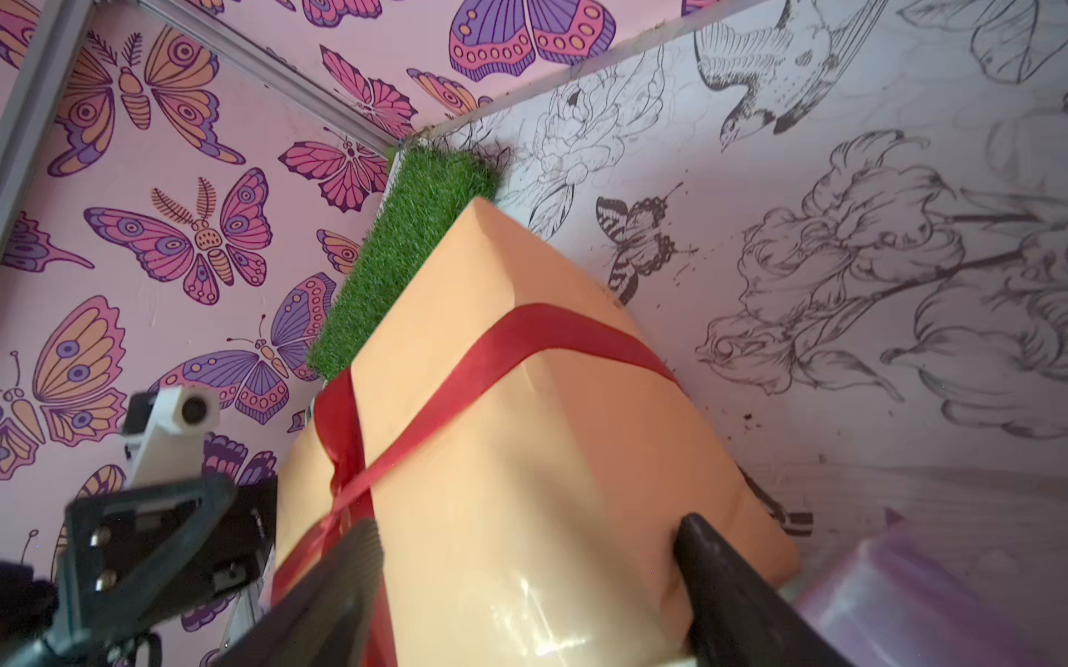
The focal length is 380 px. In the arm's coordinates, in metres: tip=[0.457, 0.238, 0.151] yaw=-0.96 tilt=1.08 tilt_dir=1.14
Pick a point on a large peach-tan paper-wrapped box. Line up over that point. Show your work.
Large peach-tan paper-wrapped box: at (528, 515)
Spot straight below the gripper: (549, 538)
Offset right in the picture ≈ -0.006 m
Offset up in the picture ≈ 0.005 m
Picture right, in the arm's axes = (cos(yaw), sin(yaw)) = (cos(-0.96), sin(-0.96)) = (0.574, -0.819)
Picture up, in the arm's axes = (-sin(yaw), cos(yaw)) = (0.819, 0.574)
Move = offset right × picture right + offset up × picture up = -0.006 × (0.574, -0.819) + 0.005 × (0.819, 0.574) = (0.001, 0.008) m
New position = tip + move = (0.457, 0.238) + (0.001, 0.008) = (0.458, 0.246) m
Distance to move = √(0.001² + 0.008²) = 0.008 m
Already lined up (within 0.02 m)? 0.008 < 0.02, so yes
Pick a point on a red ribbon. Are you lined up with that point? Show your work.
Red ribbon: at (535, 327)
Spot straight below the gripper: (549, 538)
Offset right in the picture ≈ -0.006 m
Offset up in the picture ≈ 0.061 m
Picture right, in the arm's axes = (cos(yaw), sin(yaw)) = (cos(-0.96), sin(-0.96)) = (0.574, -0.819)
Picture up, in the arm's axes = (-sin(yaw), cos(yaw)) = (0.819, 0.574)
Move = offset right × picture right + offset up × picture up = -0.006 × (0.574, -0.819) + 0.061 × (0.819, 0.574) = (0.047, 0.040) m
New position = tip + move = (0.457, 0.238) + (0.047, 0.040) = (0.504, 0.278) m
Distance to move = √(0.047² + 0.040²) = 0.062 m
Lined up (within 0.02 m)? 0.062 ≥ 0.02, so no
